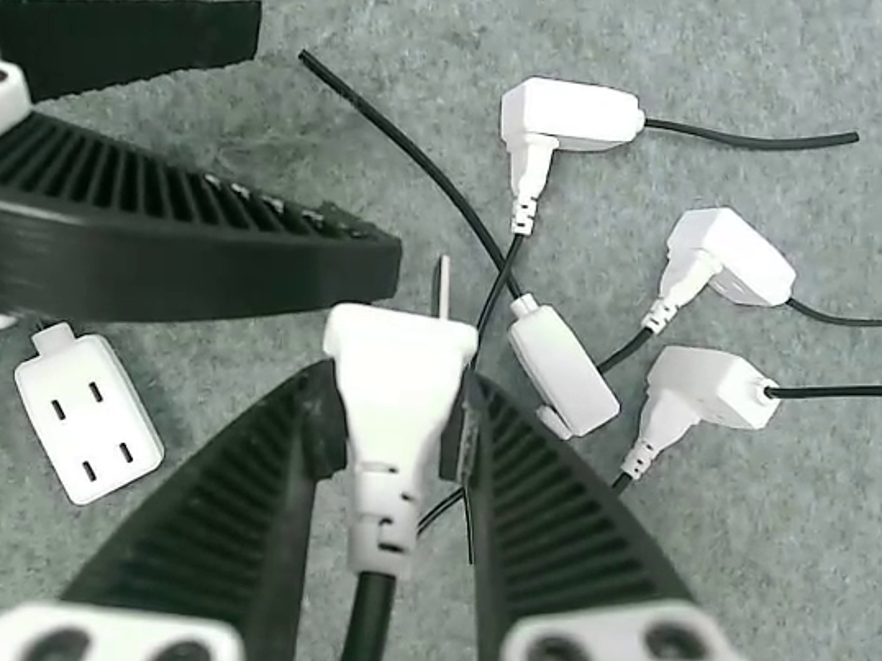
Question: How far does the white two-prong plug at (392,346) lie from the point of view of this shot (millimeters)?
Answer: 129 mm

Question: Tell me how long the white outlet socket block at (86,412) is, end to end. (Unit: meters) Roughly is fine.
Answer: 0.06 m

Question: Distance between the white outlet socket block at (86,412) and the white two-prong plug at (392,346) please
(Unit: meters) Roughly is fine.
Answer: 0.16 m

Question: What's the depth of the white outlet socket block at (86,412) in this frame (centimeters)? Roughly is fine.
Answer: 24 cm

